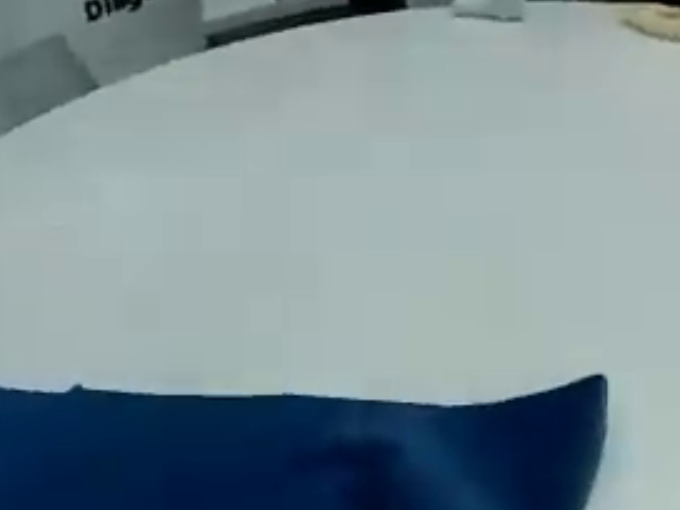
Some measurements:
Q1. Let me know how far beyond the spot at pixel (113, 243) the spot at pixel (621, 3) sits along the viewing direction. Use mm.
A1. Close to 603 mm.

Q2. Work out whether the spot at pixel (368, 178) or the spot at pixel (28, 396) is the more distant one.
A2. Looks like the spot at pixel (368, 178).

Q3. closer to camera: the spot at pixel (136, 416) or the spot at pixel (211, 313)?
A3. The spot at pixel (136, 416) is closest.

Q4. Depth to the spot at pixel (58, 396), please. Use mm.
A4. Estimated at 206 mm.

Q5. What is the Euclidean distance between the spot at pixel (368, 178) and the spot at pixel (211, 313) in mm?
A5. About 132 mm, straight-line.

